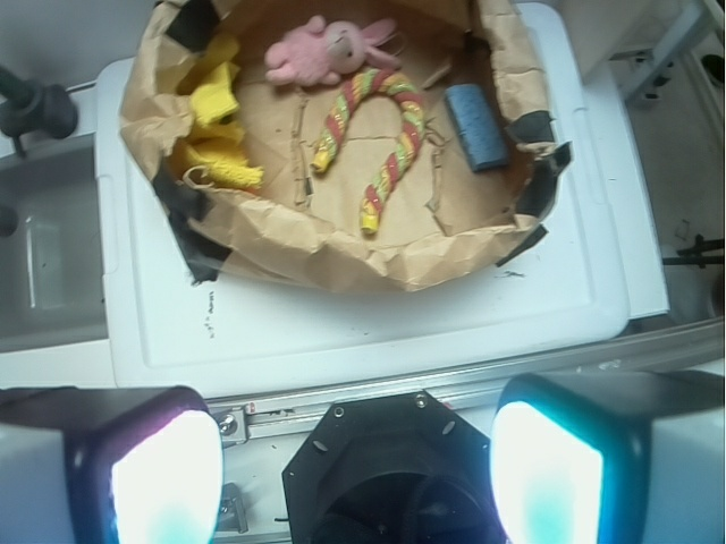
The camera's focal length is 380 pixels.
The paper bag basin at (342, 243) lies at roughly 19.3 centimeters from the camera.
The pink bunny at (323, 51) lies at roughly 28.2 centimeters from the camera.
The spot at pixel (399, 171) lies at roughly 29.8 centimeters from the camera.
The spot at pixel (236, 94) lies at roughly 30.7 centimeters from the camera.
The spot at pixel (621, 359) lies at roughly 29.4 centimeters from the camera.
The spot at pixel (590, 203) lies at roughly 30.2 centimeters from the camera.
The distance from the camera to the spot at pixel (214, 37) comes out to 25.7 centimeters.
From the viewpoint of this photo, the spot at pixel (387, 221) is 29.8 centimeters away.
